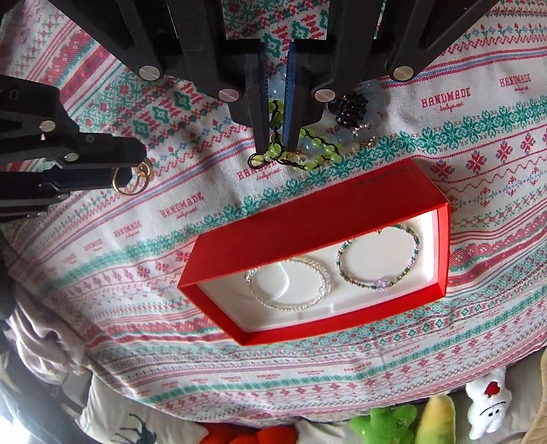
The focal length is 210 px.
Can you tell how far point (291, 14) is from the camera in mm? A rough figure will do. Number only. 110
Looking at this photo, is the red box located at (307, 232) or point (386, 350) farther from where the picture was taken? point (386, 350)
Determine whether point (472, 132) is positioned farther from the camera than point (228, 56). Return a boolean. True
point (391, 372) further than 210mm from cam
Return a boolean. True
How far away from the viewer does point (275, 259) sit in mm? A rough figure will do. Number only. 140
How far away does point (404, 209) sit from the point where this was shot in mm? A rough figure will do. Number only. 123
